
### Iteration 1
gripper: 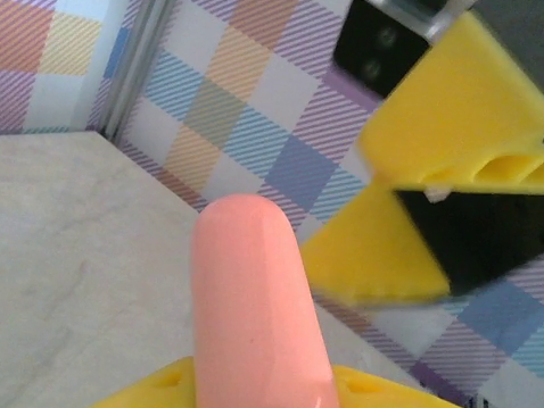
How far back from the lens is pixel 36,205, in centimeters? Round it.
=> 50 centimeters, roughly.
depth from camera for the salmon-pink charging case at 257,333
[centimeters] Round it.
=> Looks like 7 centimeters.

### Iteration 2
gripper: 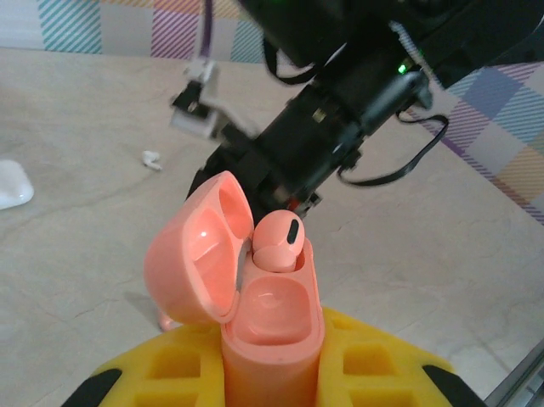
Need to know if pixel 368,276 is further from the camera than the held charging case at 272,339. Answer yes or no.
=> Yes.
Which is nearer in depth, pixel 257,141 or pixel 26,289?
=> Looks like pixel 257,141.

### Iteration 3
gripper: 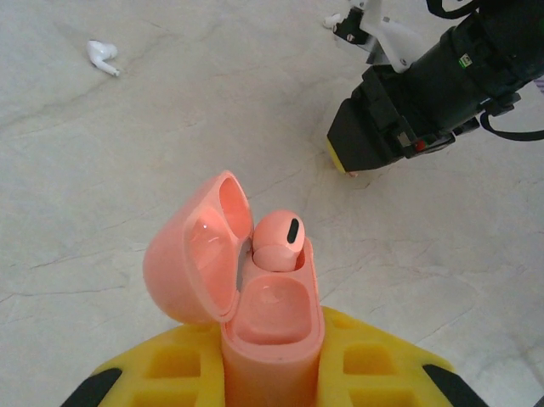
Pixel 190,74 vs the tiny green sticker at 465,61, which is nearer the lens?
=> The tiny green sticker at 465,61 is in front.
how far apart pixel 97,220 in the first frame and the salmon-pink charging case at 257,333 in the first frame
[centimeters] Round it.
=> That's roughly 52 centimeters.

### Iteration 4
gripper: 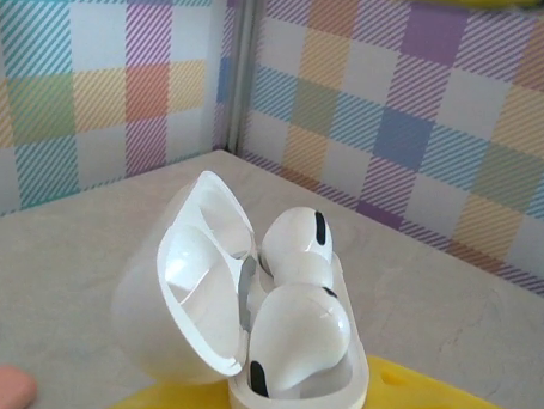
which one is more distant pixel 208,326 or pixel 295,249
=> Pixel 295,249, it's more distant.
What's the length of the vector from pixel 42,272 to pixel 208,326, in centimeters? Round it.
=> Just about 52 centimeters.
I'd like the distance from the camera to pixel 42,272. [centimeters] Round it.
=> About 53 centimeters.
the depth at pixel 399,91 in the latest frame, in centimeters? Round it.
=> Approximately 76 centimeters.
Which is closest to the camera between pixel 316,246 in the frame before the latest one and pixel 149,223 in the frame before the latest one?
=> Pixel 149,223 in the frame before the latest one is closer to the camera.
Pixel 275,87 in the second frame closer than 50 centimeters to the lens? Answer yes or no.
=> No.
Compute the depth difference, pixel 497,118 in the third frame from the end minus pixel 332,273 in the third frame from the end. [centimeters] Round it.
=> Just about 34 centimeters.
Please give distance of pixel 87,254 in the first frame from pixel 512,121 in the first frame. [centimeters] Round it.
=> Roughly 47 centimeters.
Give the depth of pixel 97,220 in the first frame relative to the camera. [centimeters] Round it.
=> 54 centimeters.
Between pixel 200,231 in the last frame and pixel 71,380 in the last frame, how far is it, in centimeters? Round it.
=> Close to 39 centimeters.
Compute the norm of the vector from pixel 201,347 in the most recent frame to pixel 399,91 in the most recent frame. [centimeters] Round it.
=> Around 76 centimeters.
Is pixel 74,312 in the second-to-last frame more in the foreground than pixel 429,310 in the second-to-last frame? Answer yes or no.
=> Yes.
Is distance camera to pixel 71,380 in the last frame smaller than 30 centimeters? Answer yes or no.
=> No.
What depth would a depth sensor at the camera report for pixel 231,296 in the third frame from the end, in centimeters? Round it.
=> Roughly 7 centimeters from the viewpoint.
